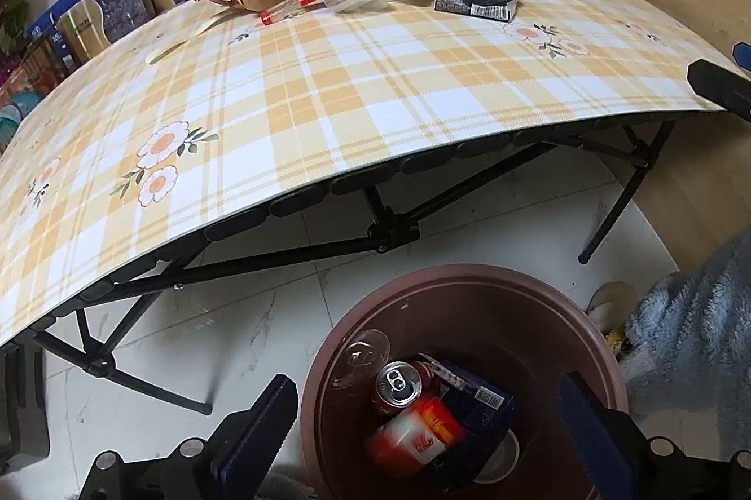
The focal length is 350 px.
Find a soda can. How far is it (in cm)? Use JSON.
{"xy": [400, 383], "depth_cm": 37.2}
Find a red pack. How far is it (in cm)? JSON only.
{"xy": [425, 429], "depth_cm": 35.0}
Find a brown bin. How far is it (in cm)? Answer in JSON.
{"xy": [497, 322], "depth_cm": 34.7}
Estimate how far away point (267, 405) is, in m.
0.09
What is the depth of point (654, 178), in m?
0.69
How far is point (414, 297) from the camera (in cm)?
29.9
